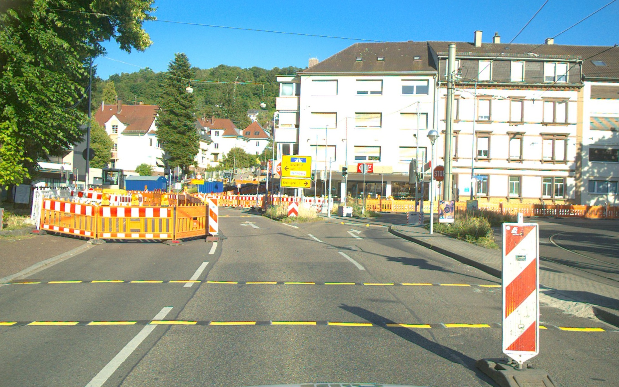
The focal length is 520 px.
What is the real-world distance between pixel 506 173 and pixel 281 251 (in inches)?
1531

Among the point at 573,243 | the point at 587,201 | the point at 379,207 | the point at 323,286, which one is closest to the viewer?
the point at 323,286

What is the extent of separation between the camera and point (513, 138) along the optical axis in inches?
1887

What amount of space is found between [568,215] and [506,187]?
7160mm

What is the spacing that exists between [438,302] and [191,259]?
6243 mm

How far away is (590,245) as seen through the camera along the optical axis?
1844 cm

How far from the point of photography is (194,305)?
6.90 meters

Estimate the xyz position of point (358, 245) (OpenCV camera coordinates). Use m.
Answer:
(1.29, 1.56, 15.42)

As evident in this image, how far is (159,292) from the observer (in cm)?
783

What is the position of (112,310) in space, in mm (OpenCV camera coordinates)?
(-2646, 1495, 6803)

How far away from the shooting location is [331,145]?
1952 inches

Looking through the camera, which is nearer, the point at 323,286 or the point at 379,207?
the point at 323,286

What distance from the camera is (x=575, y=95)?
156ft

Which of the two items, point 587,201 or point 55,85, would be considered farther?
point 587,201

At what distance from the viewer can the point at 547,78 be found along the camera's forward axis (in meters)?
47.8

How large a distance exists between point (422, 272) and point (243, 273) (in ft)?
11.6

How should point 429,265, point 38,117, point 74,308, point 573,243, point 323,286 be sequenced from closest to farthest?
1. point 74,308
2. point 323,286
3. point 429,265
4. point 38,117
5. point 573,243

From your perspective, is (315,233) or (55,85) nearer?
(55,85)

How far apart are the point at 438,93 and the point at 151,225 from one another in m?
33.1

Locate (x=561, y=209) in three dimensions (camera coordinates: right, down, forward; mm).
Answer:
(19603, 1475, 41383)

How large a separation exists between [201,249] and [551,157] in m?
42.4

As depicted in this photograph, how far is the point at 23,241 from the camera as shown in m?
14.1

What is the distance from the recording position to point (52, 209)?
15.7 m
